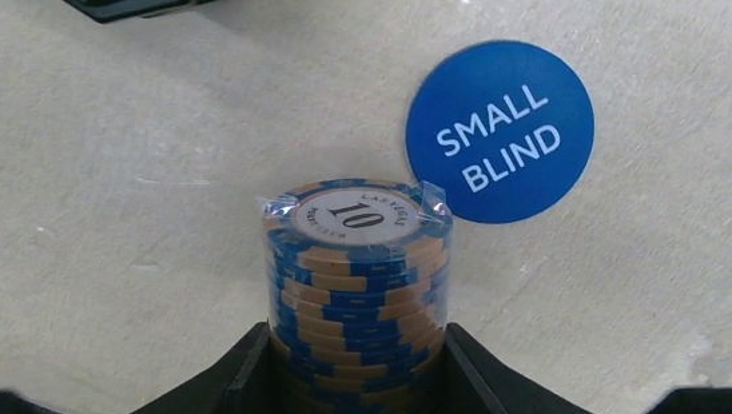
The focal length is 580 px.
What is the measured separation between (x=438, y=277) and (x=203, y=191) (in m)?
0.078

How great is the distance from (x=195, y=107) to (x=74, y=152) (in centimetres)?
3.7

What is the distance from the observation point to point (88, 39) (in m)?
0.148

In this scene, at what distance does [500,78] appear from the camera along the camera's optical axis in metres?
0.146

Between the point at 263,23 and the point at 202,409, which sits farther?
the point at 263,23

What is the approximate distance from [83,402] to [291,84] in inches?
4.98

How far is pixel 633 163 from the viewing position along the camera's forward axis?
15.6cm

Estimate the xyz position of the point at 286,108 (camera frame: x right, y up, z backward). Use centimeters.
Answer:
(-2.1, 2.6, -15.3)

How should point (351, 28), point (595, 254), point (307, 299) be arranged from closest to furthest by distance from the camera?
1. point (307, 299)
2. point (351, 28)
3. point (595, 254)

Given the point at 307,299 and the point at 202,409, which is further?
the point at 307,299

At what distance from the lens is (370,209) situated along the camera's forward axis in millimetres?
123

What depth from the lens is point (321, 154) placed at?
0.158 metres

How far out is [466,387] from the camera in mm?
98

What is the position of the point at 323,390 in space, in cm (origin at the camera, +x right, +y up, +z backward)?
(-0.8, -3.6, -11.4)

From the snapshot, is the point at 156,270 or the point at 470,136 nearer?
the point at 470,136

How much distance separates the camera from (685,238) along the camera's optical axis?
16.4cm

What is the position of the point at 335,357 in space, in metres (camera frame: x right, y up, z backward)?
(-0.006, -0.028, -0.111)

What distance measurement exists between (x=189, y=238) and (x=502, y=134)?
9.3cm

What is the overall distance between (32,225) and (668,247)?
0.183 metres

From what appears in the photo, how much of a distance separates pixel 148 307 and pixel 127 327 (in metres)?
0.011

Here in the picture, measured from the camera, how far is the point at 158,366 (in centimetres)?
18.4

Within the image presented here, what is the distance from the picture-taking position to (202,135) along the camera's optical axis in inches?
6.17

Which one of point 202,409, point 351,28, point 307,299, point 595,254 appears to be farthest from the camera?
point 595,254
